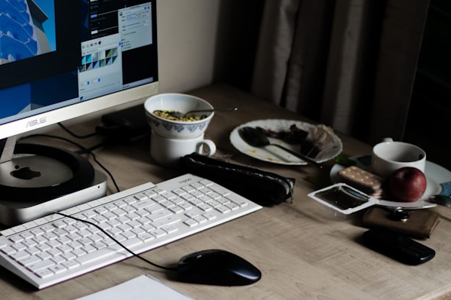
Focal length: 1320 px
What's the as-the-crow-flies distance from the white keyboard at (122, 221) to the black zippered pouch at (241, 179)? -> 0.7 feet
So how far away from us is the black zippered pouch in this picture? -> 6.8 feet
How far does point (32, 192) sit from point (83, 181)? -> 0.3 feet
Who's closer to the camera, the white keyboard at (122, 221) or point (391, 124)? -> the white keyboard at (122, 221)
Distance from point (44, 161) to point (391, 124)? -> 2.2 feet
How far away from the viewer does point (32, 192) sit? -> 6.5 feet
